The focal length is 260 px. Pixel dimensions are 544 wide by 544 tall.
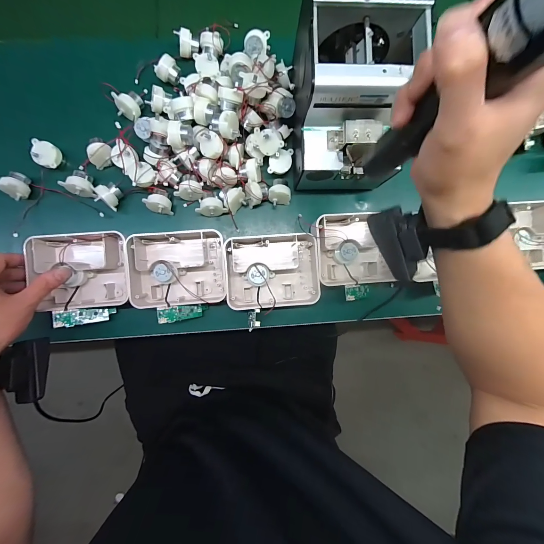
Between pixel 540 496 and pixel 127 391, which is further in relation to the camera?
pixel 127 391

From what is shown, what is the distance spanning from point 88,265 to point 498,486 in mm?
504

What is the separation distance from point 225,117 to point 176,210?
0.489 ft

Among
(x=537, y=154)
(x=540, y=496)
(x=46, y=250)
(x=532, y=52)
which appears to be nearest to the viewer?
(x=532, y=52)

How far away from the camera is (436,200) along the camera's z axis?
204 millimetres

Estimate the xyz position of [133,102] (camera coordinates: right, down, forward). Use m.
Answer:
(-0.192, -0.234, 0.362)

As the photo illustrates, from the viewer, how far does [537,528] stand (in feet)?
0.571

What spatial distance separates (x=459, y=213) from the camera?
199mm

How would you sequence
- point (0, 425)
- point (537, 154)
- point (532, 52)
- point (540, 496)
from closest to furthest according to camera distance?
point (532, 52)
point (540, 496)
point (0, 425)
point (537, 154)

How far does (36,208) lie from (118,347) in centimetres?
30.9

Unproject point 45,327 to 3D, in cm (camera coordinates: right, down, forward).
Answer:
(-28.7, 7.0, 33.3)

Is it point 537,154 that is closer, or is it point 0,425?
point 0,425

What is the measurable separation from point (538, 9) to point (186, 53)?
0.399 meters

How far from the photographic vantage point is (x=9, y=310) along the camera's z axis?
28.8 centimetres

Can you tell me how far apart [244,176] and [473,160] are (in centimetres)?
27.3

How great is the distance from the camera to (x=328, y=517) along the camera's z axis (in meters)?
0.208

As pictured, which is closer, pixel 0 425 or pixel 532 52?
pixel 532 52

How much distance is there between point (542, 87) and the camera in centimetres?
14.8

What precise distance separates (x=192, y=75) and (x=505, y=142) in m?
0.379

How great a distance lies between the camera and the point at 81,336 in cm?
36.0

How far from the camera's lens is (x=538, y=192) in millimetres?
456

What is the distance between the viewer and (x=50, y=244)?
0.362m

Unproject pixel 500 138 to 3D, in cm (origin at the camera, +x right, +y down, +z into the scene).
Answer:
(14.1, -8.2, 16.1)
